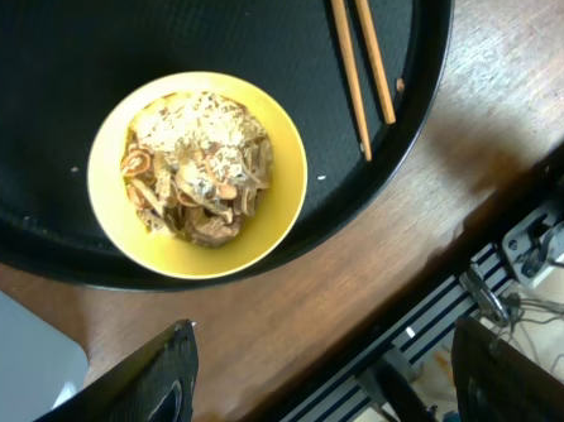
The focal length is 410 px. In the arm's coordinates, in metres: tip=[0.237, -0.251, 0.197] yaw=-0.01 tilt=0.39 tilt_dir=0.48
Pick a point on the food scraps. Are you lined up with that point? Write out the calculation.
Food scraps: at (196, 157)
Spot straight below the gripper: (228, 173)
Error right in the image: about -0.018 m
Error up in the image: about 0.011 m
Image right, in the arm's axes = (cos(yaw), sin(yaw)) = (cos(-0.01), sin(-0.01)) = (1.000, -0.010)
Image up, in the arm's axes = (-sin(yaw), cos(yaw)) = (0.010, 1.000)
Move = error right * image right + error up * image up = -0.018 * (1.000, -0.010) + 0.011 * (0.010, 1.000) = (-0.018, 0.011) m
Target = tip + move = (0.237, -0.251) + (-0.018, 0.011) = (0.219, -0.240) m
Length of the move = sqrt((-0.018)^2 + 0.011^2) = 0.021 m
Lined up (within 0.02 m)? 0.021 >= 0.02, so no
